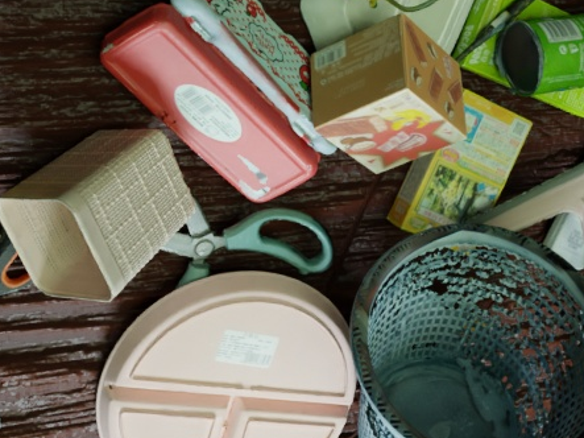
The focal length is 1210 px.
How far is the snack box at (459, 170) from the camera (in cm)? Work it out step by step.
Edges: (477, 94), (410, 233)
Actual span across the view ≈ 14.2 cm
Span in the image = √((477 - 410)² + (233 - 94)²) = 154 px
Distance = focal length · actual span / span in the image = 1210 · 14.2 / 154 = 111.6 cm
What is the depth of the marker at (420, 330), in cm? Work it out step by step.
Edges: (371, 333), (482, 327)
Actual span across the view ≈ 10.5 cm
Span in the image = √((482 - 371)² + (333 - 327)²) = 111 px
Distance = focal length · actual span / span in the image = 1210 · 10.5 / 111 = 114.5 cm
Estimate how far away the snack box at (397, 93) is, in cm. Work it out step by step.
Edges: (314, 128), (460, 67)
Actual span across the view ≈ 13.0 cm
Span in the image = √((460 - 314)² + (128 - 67)²) = 158 px
Distance = focal length · actual span / span in the image = 1210 · 13.0 / 158 = 99.6 cm
